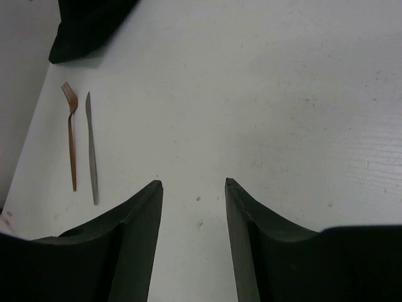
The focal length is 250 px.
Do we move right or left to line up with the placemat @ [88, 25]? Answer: Left for the placemat @ [88, 25].
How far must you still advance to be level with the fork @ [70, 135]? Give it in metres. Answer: Roughly 0.241 metres ahead of the tips.
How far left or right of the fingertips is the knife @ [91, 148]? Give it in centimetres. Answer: Just about 17.8 centimetres to the left.
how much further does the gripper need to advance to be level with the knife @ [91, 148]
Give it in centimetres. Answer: The knife @ [91, 148]: 19.1 centimetres.
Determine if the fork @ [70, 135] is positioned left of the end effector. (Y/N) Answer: Y.
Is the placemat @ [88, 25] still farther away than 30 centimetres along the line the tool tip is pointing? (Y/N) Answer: Y.
